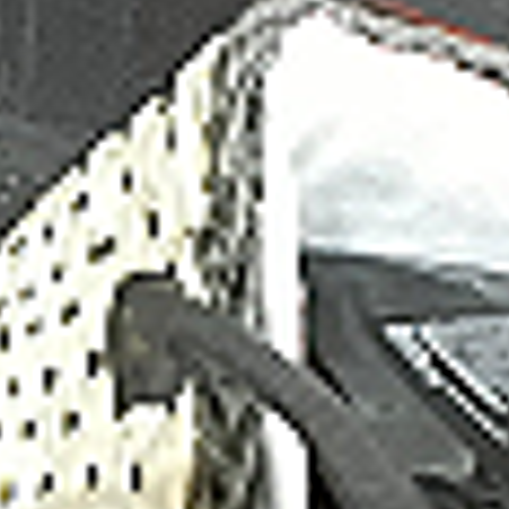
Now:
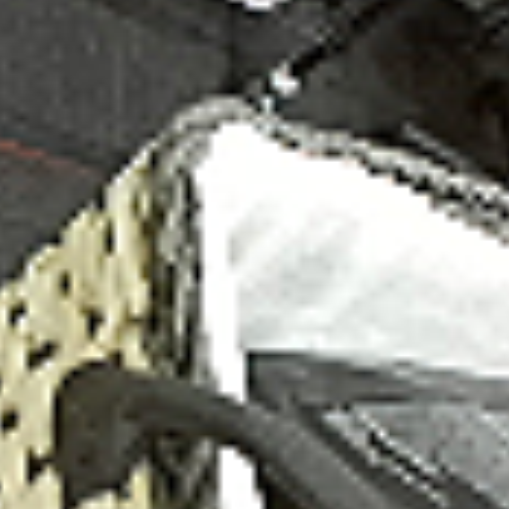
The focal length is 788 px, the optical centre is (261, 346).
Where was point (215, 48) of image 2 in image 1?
out of view
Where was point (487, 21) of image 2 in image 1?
out of view
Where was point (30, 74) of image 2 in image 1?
out of view
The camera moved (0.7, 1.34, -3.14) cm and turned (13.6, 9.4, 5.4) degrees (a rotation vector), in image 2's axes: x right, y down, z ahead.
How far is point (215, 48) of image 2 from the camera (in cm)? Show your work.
Match in image 1: out of view, so can't triangulate
Estimated depth ≈ 112.2 cm
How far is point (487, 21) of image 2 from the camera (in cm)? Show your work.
Match in image 1: out of view, so can't triangulate
Estimated depth ≈ 166.2 cm
